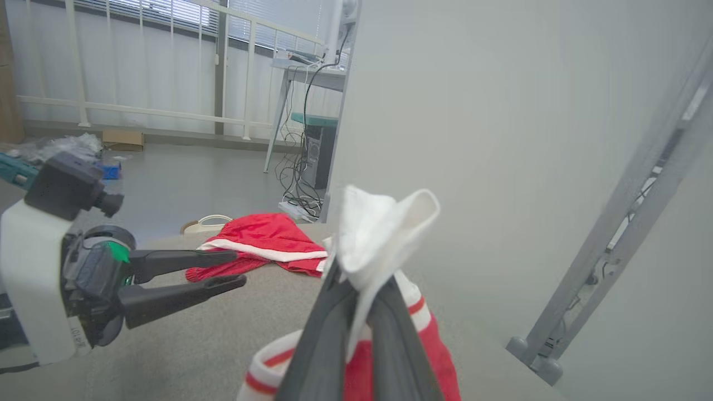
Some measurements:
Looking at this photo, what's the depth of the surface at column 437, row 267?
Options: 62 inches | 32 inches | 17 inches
32 inches
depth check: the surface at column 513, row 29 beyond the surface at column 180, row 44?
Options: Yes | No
No
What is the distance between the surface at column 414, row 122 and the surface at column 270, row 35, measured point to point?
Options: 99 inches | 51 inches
99 inches
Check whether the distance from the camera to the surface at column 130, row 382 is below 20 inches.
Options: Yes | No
Yes
